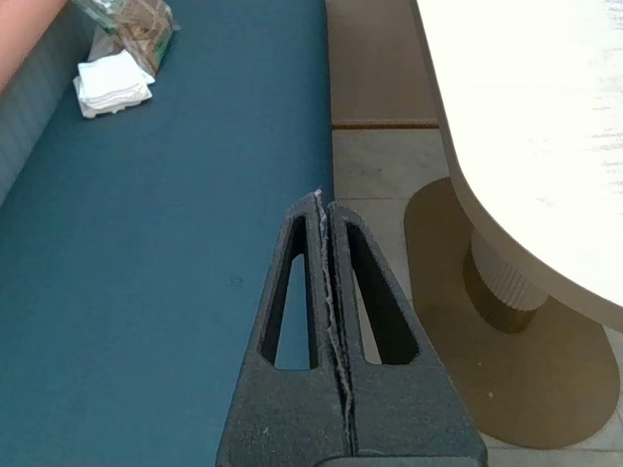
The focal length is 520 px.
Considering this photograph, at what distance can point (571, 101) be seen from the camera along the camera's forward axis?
0.429 m

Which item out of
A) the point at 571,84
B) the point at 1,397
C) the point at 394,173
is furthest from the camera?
the point at 394,173

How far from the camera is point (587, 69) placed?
18.21 inches

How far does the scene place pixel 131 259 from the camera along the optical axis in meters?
0.692

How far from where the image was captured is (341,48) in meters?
1.463

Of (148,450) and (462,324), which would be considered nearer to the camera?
(148,450)

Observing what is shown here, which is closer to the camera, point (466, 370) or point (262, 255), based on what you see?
point (262, 255)

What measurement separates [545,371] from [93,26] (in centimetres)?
118.7

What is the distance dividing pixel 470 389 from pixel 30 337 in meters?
0.805

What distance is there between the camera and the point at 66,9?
97.4 centimetres

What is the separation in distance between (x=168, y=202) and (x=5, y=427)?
367 mm

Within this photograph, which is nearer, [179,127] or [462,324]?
[179,127]

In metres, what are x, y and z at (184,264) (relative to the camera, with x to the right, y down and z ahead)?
(-0.173, 0.042, 0.686)

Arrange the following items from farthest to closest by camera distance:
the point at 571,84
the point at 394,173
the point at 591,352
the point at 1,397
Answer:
the point at 394,173, the point at 591,352, the point at 1,397, the point at 571,84

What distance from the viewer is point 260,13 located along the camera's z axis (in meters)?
1.186

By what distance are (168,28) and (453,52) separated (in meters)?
0.765

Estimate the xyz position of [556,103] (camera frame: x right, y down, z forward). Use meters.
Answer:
(0.196, -0.105, 0.428)

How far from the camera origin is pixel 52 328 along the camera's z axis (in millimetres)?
617

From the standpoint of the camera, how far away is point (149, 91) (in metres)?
0.946

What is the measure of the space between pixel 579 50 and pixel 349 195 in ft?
3.178

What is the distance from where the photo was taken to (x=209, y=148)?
2.789 ft

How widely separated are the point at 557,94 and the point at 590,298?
0.205 meters

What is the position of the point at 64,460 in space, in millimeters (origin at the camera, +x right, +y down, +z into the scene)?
(-257, 236, 511)
